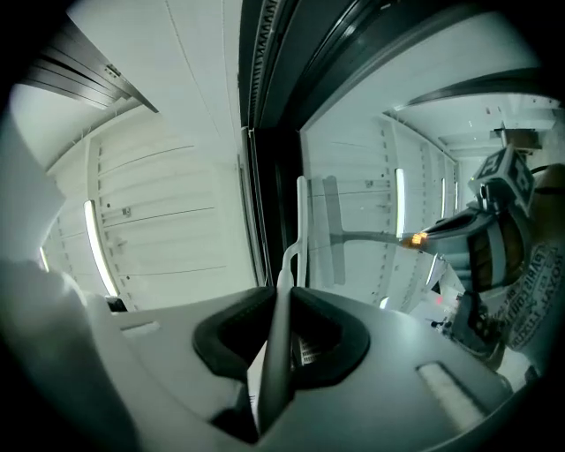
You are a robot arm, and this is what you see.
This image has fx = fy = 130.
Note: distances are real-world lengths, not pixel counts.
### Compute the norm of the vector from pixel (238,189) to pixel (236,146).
A string stretched from pixel (238,189) to pixel (236,146) would measure 527 mm.

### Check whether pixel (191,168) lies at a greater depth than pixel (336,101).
Yes.

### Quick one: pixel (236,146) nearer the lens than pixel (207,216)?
Yes.

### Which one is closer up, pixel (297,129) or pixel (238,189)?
When pixel (297,129) and pixel (238,189) are compared by distance to the camera, the closer is pixel (297,129).

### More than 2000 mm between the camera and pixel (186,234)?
No.

